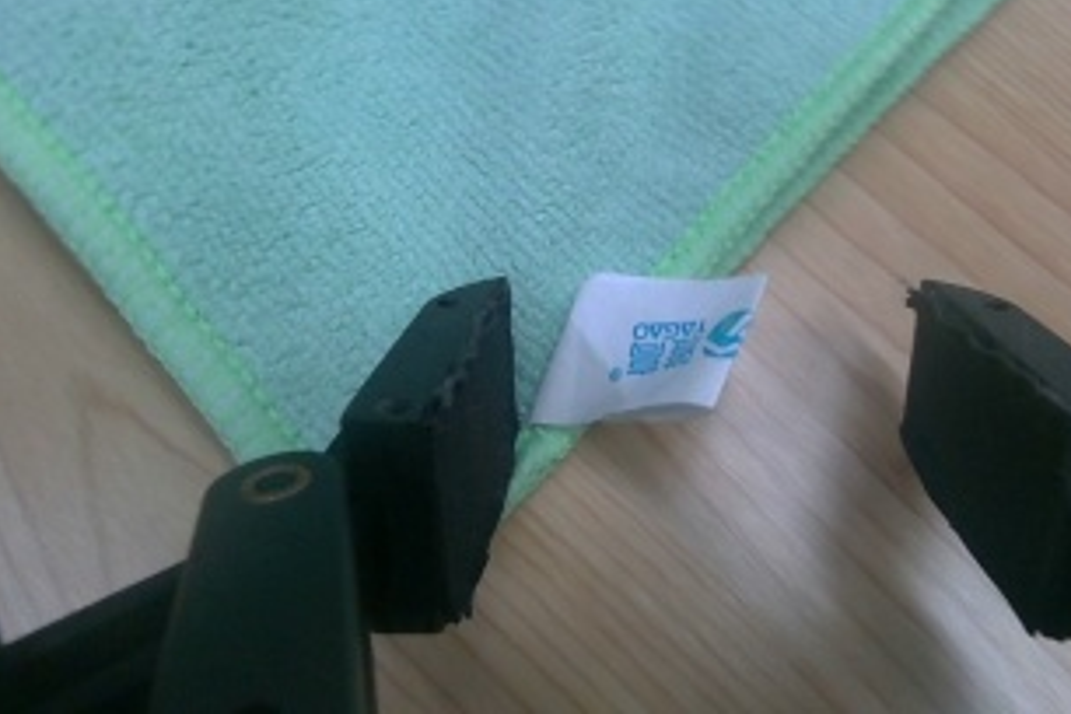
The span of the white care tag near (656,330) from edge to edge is 2.2 cm.
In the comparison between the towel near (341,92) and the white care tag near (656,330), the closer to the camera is the white care tag.
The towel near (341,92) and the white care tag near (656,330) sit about 6.4 cm from each other.
